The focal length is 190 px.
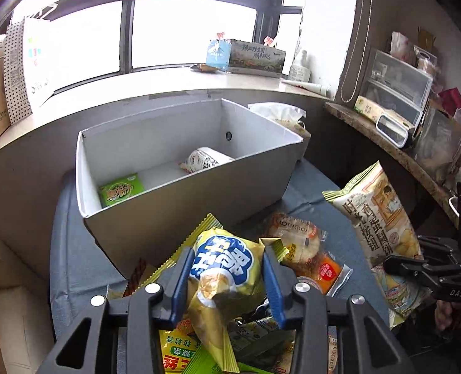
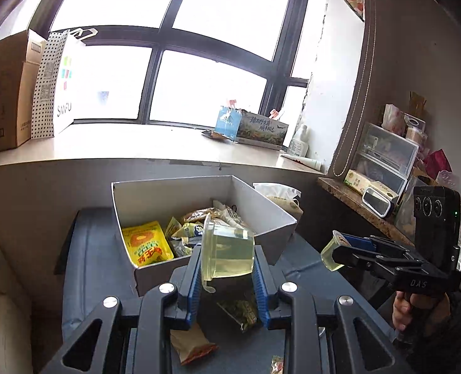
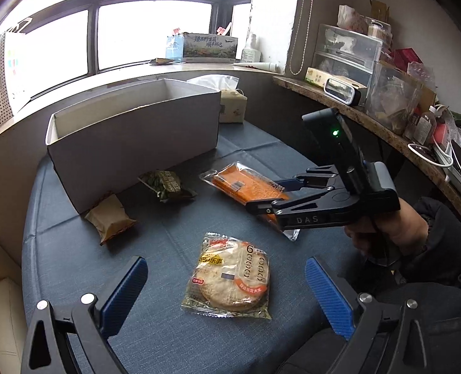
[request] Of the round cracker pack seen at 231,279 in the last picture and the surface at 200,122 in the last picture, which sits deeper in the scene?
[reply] That would be the surface at 200,122 in the last picture.
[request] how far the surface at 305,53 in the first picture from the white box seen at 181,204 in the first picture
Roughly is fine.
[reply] Estimated: 87 cm.
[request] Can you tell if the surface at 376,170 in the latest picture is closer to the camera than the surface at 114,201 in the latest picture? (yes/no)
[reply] yes
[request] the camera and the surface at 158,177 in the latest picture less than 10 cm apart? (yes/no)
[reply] no
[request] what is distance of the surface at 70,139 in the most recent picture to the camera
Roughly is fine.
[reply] It's roughly 16 cm from the lens.
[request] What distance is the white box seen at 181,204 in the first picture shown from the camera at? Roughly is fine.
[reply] Roughly 18 cm from the viewpoint.
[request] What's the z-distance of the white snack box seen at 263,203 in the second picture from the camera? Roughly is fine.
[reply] The depth is 41 cm.
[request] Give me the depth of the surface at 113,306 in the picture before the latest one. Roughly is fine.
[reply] Looks like 6 cm.
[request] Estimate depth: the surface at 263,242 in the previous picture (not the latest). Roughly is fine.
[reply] 29 cm or so.
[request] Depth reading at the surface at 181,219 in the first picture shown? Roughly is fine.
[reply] Maybe 19 cm.
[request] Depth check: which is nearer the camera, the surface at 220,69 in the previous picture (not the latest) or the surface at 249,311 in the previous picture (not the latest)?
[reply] The surface at 249,311 in the previous picture (not the latest), by the look of it.
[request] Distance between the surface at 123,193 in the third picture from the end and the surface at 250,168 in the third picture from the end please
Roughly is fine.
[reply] My estimate is 21 cm.
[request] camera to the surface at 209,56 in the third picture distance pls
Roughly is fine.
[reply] About 78 cm.
